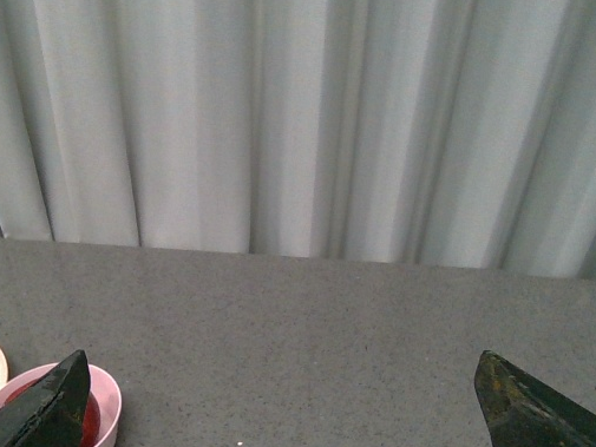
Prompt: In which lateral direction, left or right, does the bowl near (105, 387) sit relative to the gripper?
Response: left

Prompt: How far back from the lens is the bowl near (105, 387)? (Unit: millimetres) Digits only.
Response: 434

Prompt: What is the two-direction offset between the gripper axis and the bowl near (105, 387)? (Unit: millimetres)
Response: 129 left, 253 down

